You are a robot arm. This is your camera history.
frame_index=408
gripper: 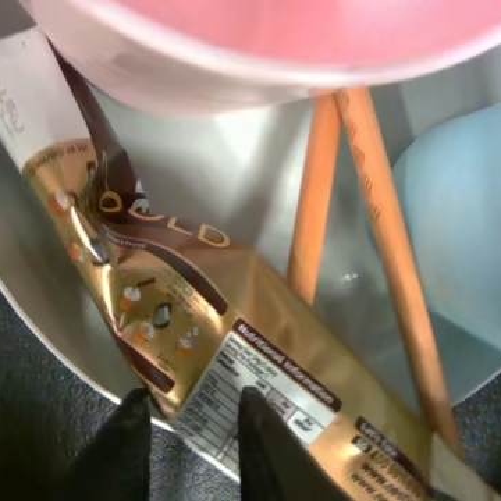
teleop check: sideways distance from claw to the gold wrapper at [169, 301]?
0.5 cm to the left
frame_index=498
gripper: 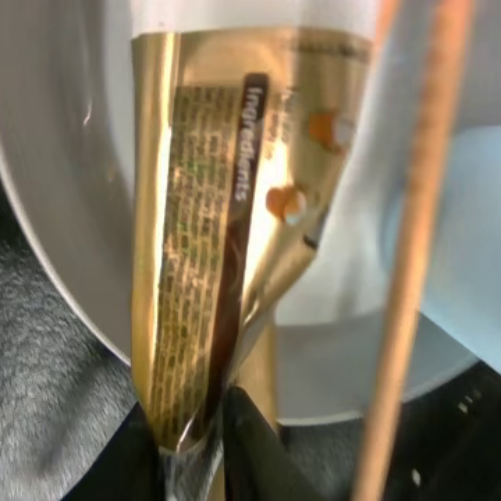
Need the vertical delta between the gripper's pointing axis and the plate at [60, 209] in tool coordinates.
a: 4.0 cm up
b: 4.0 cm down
a
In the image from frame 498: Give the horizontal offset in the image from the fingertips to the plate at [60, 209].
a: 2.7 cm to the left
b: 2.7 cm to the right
a
